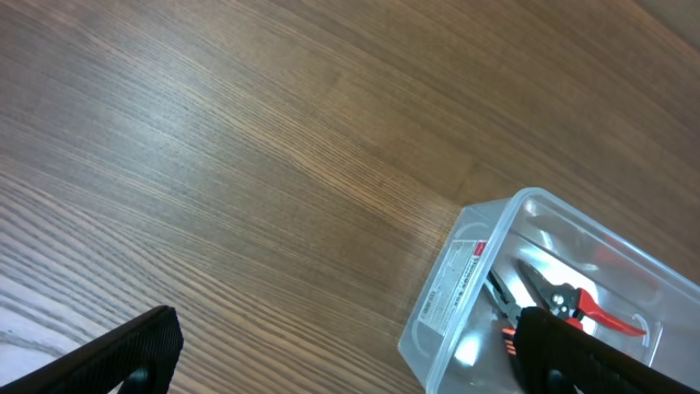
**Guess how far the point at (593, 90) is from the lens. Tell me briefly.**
Close to 40.8 centimeters.

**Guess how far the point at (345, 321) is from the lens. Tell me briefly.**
Close to 33.1 centimeters.

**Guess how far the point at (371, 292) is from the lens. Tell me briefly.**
Close to 33.8 centimeters.

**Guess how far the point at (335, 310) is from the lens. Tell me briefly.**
Close to 32.9 centimeters.

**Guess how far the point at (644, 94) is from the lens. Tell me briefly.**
Close to 42.4 centimeters.

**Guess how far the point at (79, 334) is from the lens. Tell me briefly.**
Close to 28.5 centimeters.

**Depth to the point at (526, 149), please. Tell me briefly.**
Looks like 38.4 centimeters.

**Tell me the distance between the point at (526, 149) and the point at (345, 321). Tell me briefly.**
Around 26.3 centimeters, point to point.

